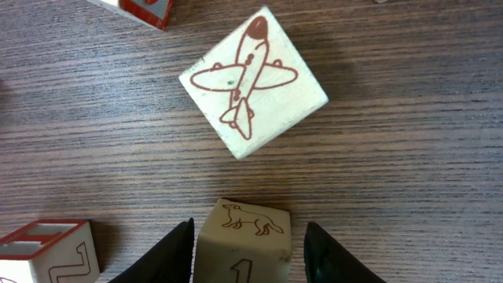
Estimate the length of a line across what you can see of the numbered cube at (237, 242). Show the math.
Physical size ≈ 3.0 cm
Endpoints: (197, 240), (291, 246)
Apparent size = √((291 − 197)² + (246 − 240)²) = 94 px
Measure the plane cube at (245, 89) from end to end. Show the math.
Physical size ≈ 2.9 cm
Endpoints: (207, 117), (298, 53)
Apparent size = √((298 − 207)² + (117 − 53)²) = 111 px
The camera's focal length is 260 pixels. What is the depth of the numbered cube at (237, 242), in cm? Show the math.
Distance = focal length × physical size ÷ apparent size = 260 × 3.0 ÷ 94 = 8.3 cm
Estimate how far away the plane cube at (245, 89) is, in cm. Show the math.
Distance = focal length × physical size ÷ apparent size = 260 × 2.9 ÷ 111 = 6.8 cm
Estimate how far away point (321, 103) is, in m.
0.067
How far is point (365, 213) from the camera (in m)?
0.103
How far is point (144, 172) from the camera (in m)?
0.111
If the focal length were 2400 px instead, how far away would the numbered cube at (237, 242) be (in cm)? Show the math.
Distance = focal length × physical size ÷ apparent size = 2400 × 3.0 ÷ 94 = 76.6 cm
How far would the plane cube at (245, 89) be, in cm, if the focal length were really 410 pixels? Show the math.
Distance = focal length × physical size ÷ apparent size = 410 × 2.9 ÷ 111 = 10.7 cm
